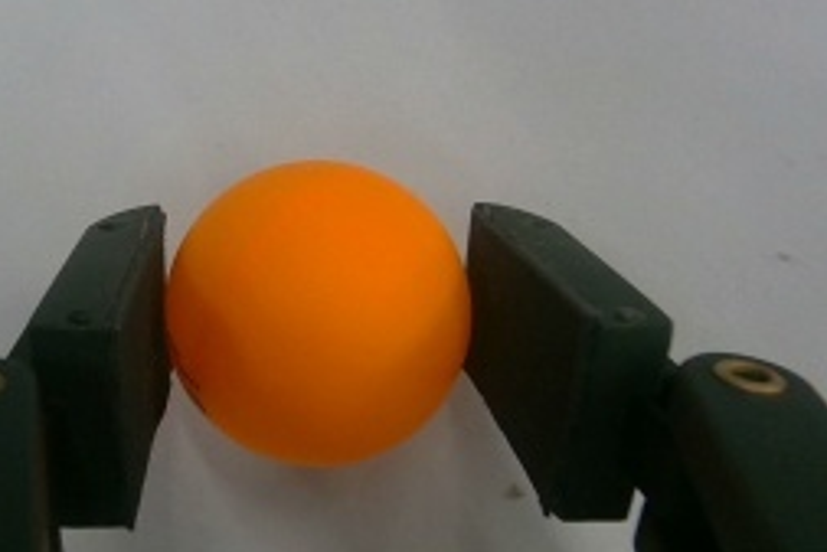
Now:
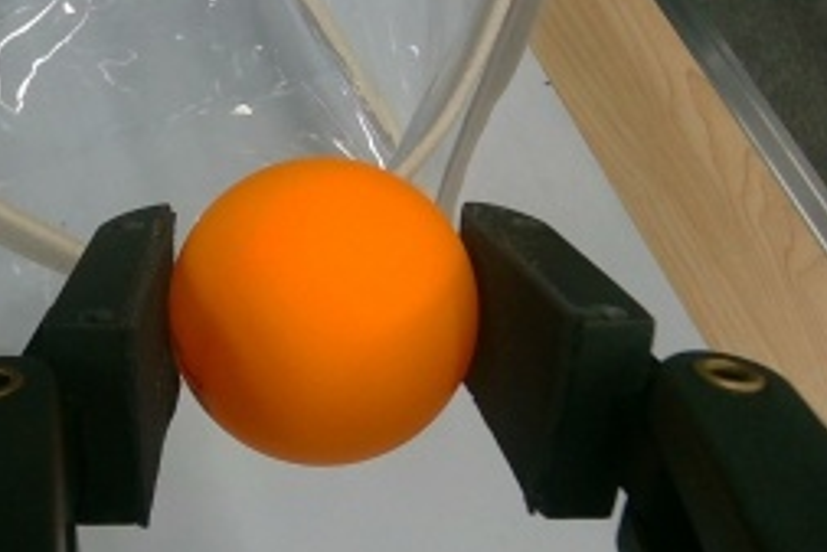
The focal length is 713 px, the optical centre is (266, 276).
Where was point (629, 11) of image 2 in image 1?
out of view
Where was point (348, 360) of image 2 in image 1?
moved
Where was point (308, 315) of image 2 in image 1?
moved
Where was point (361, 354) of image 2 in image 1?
moved
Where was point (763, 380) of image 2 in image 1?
on the gripper
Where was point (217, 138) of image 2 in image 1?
out of view
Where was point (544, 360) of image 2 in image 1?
on the gripper
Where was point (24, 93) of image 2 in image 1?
out of view
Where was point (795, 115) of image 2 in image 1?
out of view
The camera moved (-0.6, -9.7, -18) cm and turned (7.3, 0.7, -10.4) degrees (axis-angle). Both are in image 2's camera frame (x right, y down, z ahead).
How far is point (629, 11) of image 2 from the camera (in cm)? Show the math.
Match in image 1: out of view, so can't triangulate
Depth ≈ 41.5 cm
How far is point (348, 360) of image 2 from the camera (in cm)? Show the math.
Match in image 1: it moved, so can't triangulate
Depth ≈ 8.9 cm
